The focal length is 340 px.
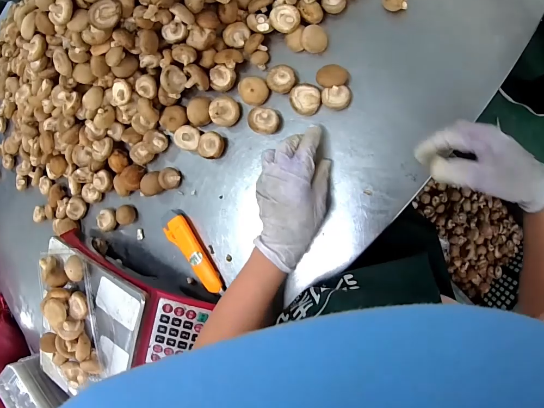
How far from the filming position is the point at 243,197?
48.0 centimetres

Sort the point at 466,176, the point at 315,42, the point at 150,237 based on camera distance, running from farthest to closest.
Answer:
the point at 150,237 → the point at 315,42 → the point at 466,176

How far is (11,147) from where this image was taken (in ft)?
2.018

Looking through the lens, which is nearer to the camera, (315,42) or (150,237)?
(315,42)

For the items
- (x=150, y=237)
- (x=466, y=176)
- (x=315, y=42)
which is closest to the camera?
(x=466, y=176)

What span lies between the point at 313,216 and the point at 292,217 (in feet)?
0.085

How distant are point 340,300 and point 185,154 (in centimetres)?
31.7

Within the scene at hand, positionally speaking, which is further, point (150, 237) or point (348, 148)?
point (150, 237)

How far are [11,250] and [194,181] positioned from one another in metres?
0.574

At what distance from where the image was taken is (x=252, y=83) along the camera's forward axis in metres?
0.440

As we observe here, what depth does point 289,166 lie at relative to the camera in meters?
0.386

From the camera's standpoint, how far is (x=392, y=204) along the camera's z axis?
41.9cm

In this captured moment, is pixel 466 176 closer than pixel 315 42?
Yes

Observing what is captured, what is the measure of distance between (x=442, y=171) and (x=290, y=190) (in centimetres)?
16.9

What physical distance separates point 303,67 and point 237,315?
1.144 feet

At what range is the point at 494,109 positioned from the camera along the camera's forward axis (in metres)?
0.983

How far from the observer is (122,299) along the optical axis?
0.410 metres

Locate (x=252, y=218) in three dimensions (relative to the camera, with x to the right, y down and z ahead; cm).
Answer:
(-2.8, 2.1, 47.7)

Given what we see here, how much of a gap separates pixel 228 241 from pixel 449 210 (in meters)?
0.840

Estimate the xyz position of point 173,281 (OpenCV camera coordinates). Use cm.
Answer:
(-15.5, 12.4, 50.7)

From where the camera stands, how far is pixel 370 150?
422 mm

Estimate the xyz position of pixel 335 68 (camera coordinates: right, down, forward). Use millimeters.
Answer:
(87, -178, 412)

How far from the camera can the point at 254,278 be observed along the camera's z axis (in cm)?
38.8
